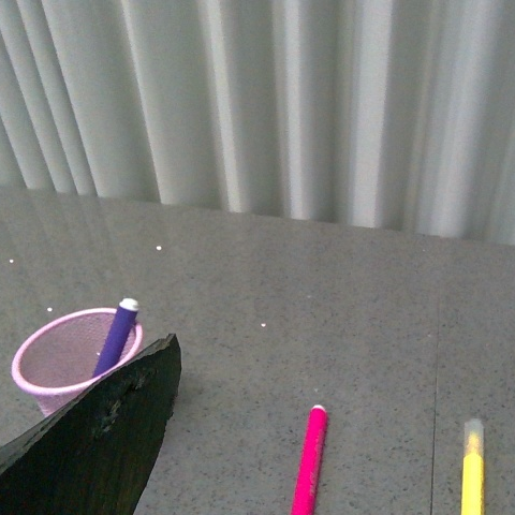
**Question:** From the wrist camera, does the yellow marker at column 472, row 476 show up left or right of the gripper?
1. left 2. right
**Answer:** 2

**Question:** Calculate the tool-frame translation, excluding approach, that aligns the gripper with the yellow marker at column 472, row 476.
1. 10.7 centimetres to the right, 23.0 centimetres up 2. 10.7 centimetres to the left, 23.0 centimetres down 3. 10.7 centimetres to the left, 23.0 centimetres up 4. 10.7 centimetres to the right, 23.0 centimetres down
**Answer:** 4

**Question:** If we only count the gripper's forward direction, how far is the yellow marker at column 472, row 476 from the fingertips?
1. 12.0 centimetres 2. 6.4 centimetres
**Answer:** 1

